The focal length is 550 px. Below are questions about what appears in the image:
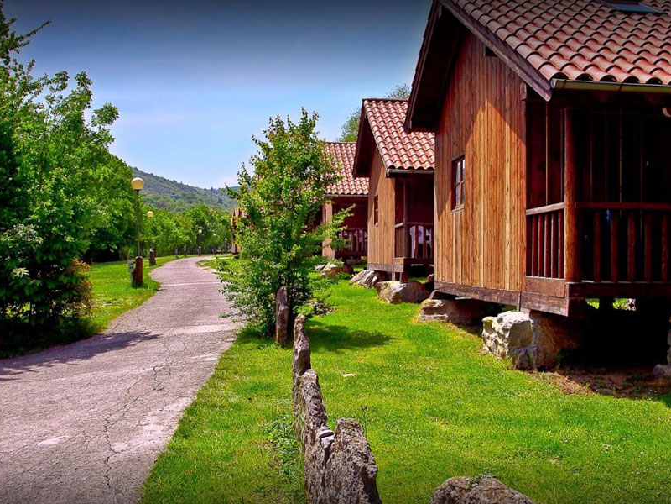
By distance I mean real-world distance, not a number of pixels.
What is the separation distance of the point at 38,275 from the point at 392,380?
740cm

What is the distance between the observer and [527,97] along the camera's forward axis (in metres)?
8.07

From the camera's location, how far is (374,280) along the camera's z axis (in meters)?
19.2

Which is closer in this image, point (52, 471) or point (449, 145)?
point (52, 471)

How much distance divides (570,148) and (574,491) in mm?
4390

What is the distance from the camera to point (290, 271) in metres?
10.8

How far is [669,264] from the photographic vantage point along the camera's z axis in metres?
8.22

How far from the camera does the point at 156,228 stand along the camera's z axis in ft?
238

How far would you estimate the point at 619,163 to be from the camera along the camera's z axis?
881 centimetres

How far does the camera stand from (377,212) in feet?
64.5

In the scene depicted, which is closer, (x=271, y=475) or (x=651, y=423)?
(x=271, y=475)

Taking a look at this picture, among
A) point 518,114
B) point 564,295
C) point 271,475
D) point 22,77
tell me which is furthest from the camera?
point 22,77

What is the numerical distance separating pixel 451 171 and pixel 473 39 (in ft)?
8.89

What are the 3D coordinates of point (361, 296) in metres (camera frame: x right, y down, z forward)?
(0.79, 1.34, 16.89)

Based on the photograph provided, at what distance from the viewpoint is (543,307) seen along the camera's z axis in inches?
307

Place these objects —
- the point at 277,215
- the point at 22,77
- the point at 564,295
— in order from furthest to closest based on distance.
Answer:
the point at 22,77
the point at 277,215
the point at 564,295

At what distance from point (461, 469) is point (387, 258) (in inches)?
531

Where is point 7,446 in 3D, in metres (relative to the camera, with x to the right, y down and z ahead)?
(-3.20, 1.90, 5.27)

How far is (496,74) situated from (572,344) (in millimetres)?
4617

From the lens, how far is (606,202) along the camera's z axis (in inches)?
283

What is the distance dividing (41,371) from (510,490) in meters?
8.41

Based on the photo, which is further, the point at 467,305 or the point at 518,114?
the point at 467,305

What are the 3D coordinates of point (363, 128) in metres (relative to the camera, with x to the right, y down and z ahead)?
(1.04, -4.60, 20.88)
